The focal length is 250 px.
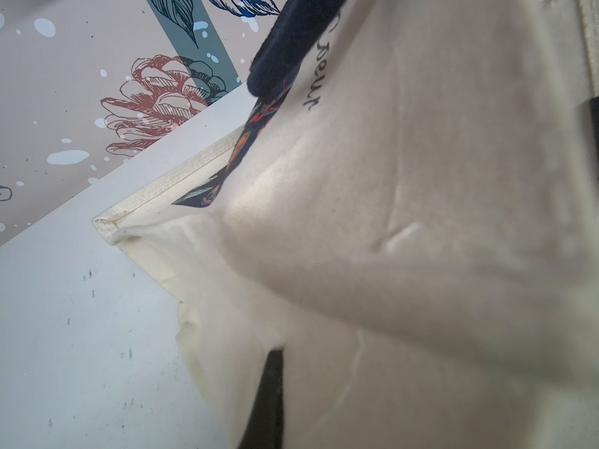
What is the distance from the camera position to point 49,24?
1.144 ft

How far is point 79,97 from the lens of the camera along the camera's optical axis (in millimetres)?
415

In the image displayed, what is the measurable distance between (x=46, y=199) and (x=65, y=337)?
0.332 metres

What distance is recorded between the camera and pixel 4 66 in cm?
34.6

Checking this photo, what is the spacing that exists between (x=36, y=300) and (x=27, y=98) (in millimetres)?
310

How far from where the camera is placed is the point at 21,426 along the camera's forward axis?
0.828 feet

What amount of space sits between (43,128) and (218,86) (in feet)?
1.063

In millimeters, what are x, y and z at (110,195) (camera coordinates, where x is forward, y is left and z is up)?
(428, 343, 49)

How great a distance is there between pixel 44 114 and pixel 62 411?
17.32 inches

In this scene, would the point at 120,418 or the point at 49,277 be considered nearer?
the point at 120,418

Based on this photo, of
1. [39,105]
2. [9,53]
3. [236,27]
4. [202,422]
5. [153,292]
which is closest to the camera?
[202,422]

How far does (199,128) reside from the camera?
0.465 metres

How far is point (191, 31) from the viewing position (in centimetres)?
45.0

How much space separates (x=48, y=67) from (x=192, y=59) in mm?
232

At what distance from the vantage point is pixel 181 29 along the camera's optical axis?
440mm

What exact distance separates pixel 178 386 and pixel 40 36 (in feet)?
1.689

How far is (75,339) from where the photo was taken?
291mm

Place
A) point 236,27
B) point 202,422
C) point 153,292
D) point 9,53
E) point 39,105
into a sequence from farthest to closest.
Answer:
point 236,27 > point 39,105 > point 9,53 > point 153,292 > point 202,422

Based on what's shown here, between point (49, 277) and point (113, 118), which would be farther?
point (113, 118)

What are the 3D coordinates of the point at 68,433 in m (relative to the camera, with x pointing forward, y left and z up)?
(0.238, 0.232, -0.196)

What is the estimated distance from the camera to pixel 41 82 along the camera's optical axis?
378 mm

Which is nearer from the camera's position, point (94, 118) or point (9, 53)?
point (9, 53)

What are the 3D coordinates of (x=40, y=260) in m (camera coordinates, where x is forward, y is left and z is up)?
(0.389, 0.435, -0.057)
